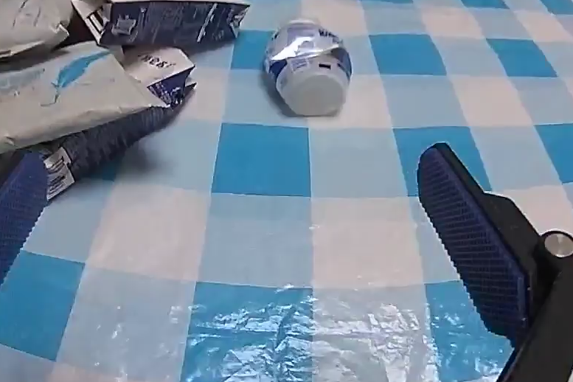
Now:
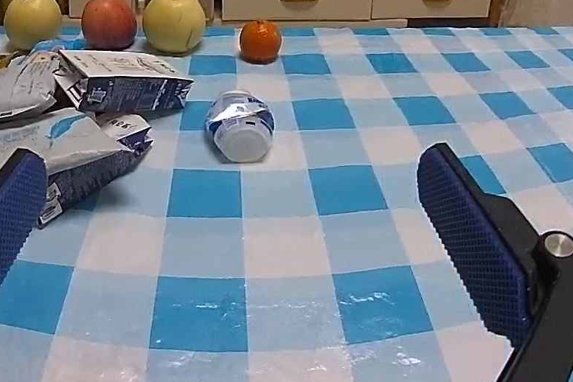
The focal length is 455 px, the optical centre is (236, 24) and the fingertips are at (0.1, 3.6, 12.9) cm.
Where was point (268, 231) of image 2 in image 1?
[343, 217]
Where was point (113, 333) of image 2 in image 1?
[133, 362]
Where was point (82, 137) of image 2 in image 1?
[100, 87]
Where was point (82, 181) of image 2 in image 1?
[101, 142]
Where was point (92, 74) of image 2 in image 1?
out of view
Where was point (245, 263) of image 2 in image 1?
[313, 265]
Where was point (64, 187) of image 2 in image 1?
[76, 152]
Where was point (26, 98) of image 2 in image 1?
[31, 31]
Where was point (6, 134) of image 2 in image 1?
[2, 80]
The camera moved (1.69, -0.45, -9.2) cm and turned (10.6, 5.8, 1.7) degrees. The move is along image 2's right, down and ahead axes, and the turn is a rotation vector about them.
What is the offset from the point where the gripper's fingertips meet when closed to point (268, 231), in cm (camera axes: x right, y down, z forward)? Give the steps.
Same point in image 1: (343, 217)
Lens distortion: large, but it mostly cancels out here
Without the rotation = (343, 217) rotated by (-10.6, -5.8, -1.7) degrees = (311, 318)
Parallax in y = 318 - 231 = 87 px
Pixels from centre = 318 - 24 = 294 px
Depth = (focal length * move down - pixels from centre * move ahead) / parallax = (455 * (-0.45) - 294 * (-9.2)) / 87 = (-204.75 - (-2704.8)) / 87 = 2500.05 / 87 = 28.7 cm
Right of the camera: about 2.2 cm
Down from the camera: about 14.1 cm
Offset = (right, down, depth) - fingertips = (2.2, 14.1, 28.7) - (0.1, 3.6, 12.9) = (2.1, 10.5, 15.8) cm
Would the fingertips close on that exact spot? no
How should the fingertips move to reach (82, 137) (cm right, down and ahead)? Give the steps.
Same point in image 1: (100, 87)
Lens distortion: too large to triangulate
Estimated depth: about 30.5 cm
Right of the camera: about -10.9 cm
Down from the camera: about 8.1 cm
Offset = (right, down, depth) - fingertips = (-10.9, 8.1, 30.5) - (0.1, 3.6, 12.9) = (-11.0, 4.5, 17.6) cm
Would the fingertips close on that exact spot? no
